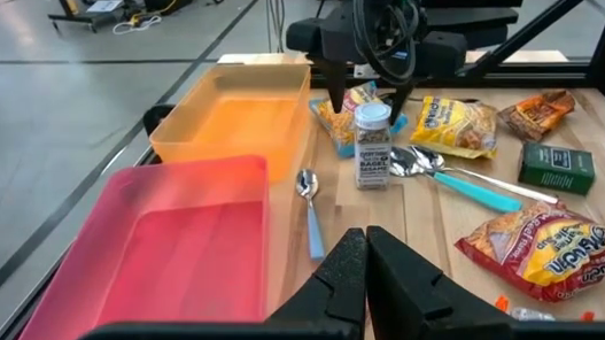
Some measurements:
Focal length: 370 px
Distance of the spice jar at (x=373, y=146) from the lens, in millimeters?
446 millimeters
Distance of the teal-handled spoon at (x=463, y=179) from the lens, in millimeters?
483 millimeters
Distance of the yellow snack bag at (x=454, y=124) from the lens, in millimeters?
524 millimeters
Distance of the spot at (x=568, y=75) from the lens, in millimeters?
648 millimeters
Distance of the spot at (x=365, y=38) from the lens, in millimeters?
303 millimeters
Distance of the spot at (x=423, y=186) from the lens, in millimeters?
482 millimeters
